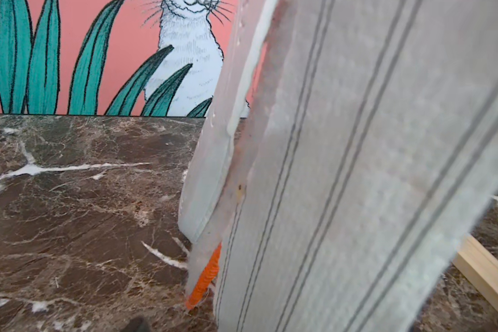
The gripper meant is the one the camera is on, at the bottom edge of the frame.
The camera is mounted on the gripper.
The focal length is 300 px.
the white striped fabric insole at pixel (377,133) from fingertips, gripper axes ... Right 21 mm, up 67 mm, back 10 mm.
